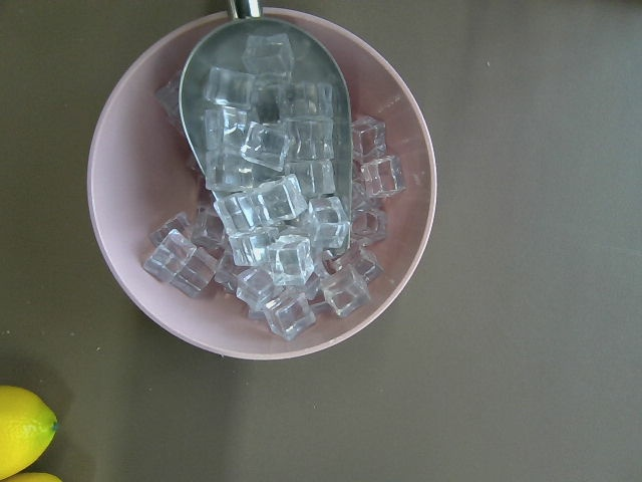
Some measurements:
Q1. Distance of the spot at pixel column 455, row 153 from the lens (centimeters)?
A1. 36.0

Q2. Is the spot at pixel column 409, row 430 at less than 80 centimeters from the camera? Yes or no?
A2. Yes.

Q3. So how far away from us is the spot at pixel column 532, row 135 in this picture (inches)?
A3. 14.1

